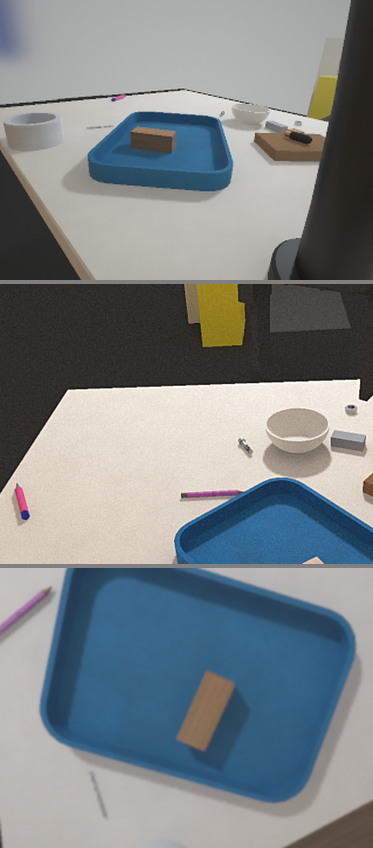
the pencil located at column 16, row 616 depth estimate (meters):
0.380
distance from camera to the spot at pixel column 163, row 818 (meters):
0.414
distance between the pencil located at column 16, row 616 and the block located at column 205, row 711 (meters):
0.238
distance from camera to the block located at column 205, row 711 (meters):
0.348
